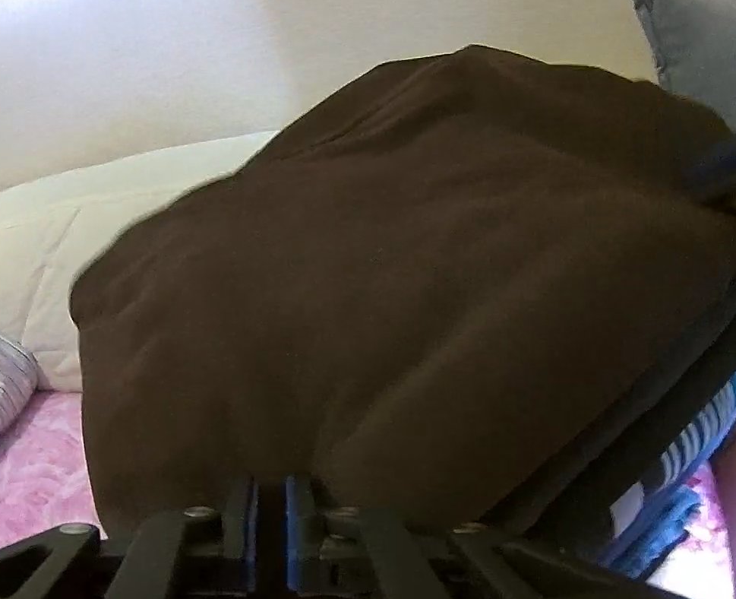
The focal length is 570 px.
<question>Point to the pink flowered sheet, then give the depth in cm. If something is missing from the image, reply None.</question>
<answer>(x=27, y=473), 68.3 cm</answer>
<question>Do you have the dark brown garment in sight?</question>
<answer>yes</answer>
